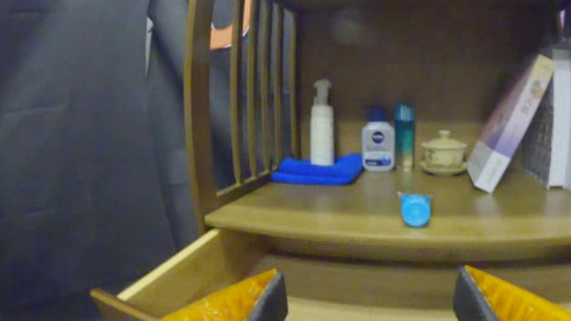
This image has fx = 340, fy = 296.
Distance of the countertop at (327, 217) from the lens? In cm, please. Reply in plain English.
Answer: The camera is separated from the countertop at (327, 217) by 39.0 cm.
